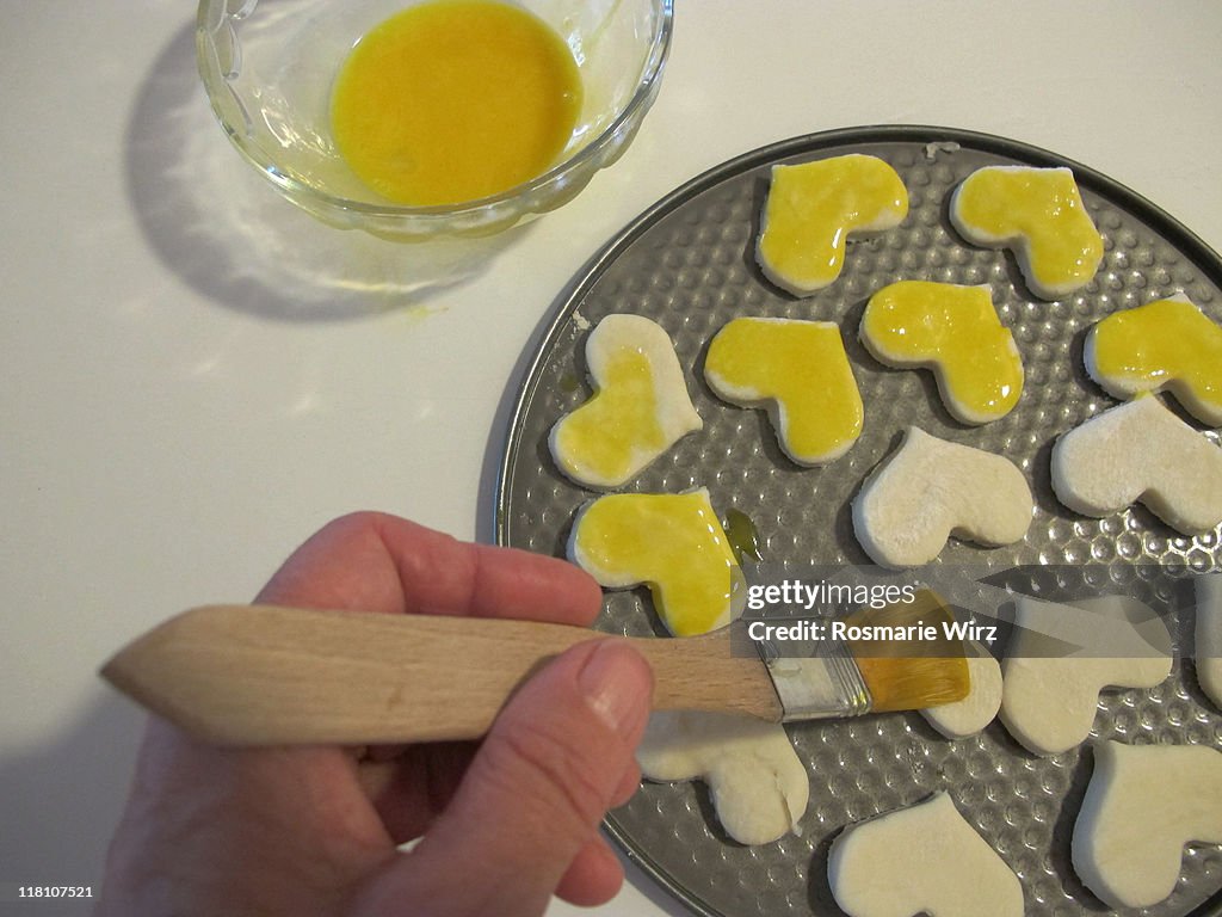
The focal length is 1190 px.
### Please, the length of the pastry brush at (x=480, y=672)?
18cm

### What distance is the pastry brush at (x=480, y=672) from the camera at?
25cm

